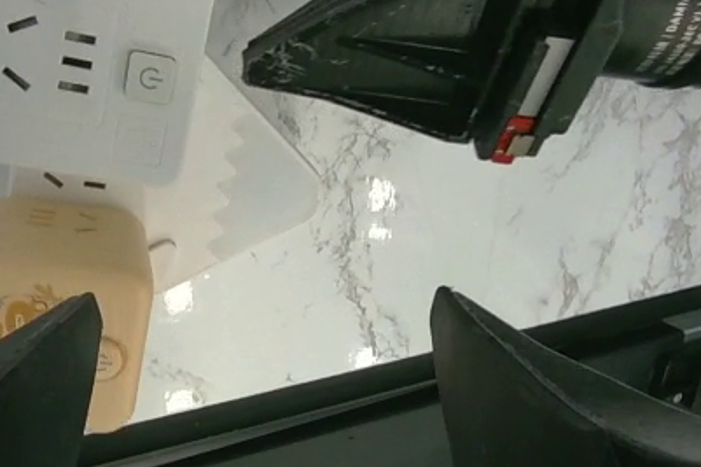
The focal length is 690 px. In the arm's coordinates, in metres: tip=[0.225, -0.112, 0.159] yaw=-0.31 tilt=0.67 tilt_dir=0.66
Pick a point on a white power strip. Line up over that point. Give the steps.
White power strip: pixel (83, 32)
Going straight down, the gripper lands at: (114, 154)
Error right in the image ≈ -0.023 m
Error up in the image ≈ 0.055 m
Image right, in the arm's axes = (cos(yaw), sin(yaw)) = (cos(-0.31), sin(-0.31)) = (0.952, -0.305)
Image up, in the arm's axes = (-sin(yaw), cos(yaw)) = (0.305, 0.952)
Move = error right × image right + error up × image up = -0.023 × (0.952, -0.305) + 0.055 × (0.305, 0.952) = (-0.005, 0.059) m
Goal = tip + move = (0.225, -0.112) + (-0.005, 0.059) = (0.220, -0.053) m
Distance to move = √((-0.005)² + 0.059²) = 0.059 m
Lined up already (within 0.02 m)? 0.059 ≥ 0.02, so no
